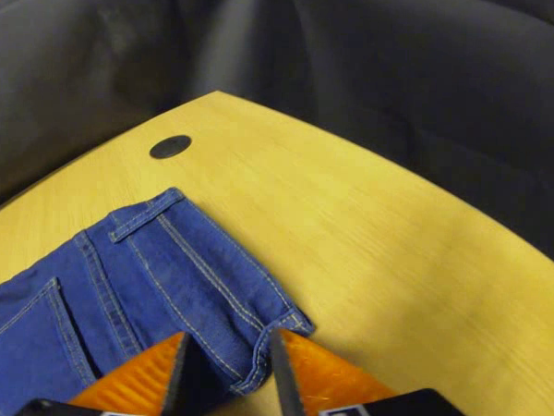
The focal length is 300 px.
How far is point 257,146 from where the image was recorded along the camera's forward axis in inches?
12.50

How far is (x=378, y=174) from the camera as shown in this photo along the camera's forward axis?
0.249 meters

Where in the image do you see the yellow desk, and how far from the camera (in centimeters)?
[424, 260], 17.4 centimeters

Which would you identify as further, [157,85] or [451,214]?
[157,85]

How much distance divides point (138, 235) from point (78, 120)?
31.0 centimetres

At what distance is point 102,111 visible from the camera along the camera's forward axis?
0.381 metres

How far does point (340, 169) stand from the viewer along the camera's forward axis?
10.30 inches

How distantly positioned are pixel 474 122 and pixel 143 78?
1.992 ft

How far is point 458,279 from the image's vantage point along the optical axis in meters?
0.158

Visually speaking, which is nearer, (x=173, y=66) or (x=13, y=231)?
(x=13, y=231)

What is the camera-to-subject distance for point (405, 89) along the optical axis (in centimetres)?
52.2

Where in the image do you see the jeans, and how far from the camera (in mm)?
(120,305), 154 mm

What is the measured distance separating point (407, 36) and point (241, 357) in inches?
24.00

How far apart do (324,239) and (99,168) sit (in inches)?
12.07

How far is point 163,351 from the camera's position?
0.100 meters

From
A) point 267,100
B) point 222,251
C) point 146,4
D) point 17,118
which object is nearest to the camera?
point 222,251

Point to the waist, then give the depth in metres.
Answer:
(230, 287), 0.161 metres

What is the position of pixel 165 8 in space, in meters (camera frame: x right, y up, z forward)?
(-0.168, 0.384, 0.361)

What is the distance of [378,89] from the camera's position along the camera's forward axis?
566 millimetres

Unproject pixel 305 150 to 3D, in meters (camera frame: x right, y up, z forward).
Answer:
(0.030, 0.067, 0.299)
